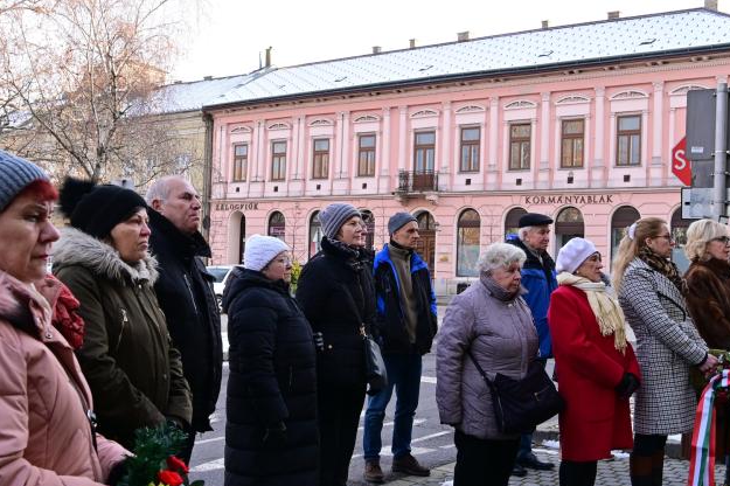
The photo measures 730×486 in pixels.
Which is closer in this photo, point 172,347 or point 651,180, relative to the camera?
point 172,347

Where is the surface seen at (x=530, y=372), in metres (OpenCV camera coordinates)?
(1.09, 0.85, 5.62)

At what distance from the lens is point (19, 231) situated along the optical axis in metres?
2.24

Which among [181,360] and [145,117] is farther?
[145,117]

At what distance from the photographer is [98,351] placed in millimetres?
3429

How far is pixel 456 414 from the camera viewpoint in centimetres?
556

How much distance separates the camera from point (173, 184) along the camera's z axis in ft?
15.7

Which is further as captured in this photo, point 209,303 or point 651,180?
point 651,180

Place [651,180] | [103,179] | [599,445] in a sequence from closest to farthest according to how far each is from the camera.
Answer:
[599,445] < [103,179] < [651,180]

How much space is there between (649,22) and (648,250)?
121 feet

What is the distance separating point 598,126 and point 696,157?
30.8 metres

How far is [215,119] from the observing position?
5070 cm

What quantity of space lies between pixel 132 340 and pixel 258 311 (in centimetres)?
104

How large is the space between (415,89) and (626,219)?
12.4 m

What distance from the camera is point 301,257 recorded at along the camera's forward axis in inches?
1848

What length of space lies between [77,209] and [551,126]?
37224 mm

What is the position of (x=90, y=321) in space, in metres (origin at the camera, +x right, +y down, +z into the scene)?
(-1.13, 0.33, 3.53)

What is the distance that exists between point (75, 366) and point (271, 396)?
86.9 inches

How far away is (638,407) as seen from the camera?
600cm

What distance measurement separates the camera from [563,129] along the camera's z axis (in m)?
39.2

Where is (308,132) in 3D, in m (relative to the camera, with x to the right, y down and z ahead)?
(-3.07, -6.04, 46.89)

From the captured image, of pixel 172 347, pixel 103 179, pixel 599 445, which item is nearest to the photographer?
pixel 172 347

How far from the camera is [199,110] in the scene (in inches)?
2011
